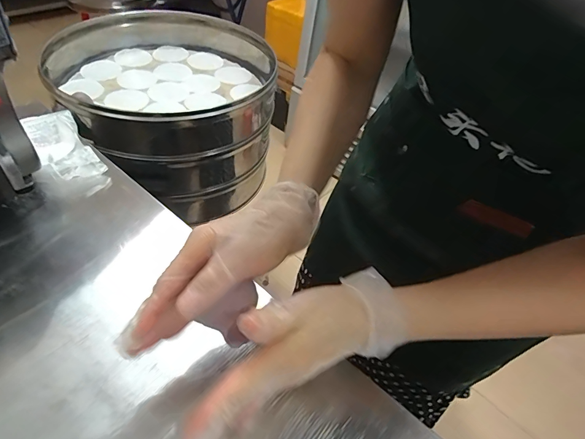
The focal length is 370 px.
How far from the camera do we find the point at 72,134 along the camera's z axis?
0.516m

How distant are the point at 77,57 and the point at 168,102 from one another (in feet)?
0.937

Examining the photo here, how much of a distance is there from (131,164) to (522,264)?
671mm

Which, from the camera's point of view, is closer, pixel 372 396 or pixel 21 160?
pixel 372 396

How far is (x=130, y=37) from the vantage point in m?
0.987

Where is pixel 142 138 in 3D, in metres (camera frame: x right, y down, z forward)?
(-0.322, -0.173, 0.764)

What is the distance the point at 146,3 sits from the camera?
2035mm

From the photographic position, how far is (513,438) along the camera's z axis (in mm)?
1231

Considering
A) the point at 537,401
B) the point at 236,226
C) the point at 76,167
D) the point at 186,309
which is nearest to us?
the point at 186,309

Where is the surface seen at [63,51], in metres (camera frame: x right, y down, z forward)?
(-0.539, -0.394, 0.827)

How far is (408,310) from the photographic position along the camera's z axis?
289 millimetres

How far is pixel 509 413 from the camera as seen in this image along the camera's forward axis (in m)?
1.296

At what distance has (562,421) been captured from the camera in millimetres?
1242

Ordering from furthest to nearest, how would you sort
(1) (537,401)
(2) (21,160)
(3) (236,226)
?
(1) (537,401)
(2) (21,160)
(3) (236,226)

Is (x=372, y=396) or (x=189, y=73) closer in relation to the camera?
(x=372, y=396)

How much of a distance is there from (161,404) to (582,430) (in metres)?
1.439

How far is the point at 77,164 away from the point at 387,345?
0.465m

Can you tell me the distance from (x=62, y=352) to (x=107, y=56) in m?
0.876

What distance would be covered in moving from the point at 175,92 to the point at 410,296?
0.776m

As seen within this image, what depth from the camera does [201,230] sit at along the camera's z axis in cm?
27.5

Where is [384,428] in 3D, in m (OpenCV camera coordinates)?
(0.079, 0.182, 0.323)

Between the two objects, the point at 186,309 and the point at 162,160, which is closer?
the point at 186,309

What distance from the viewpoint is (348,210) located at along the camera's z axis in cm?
55.7
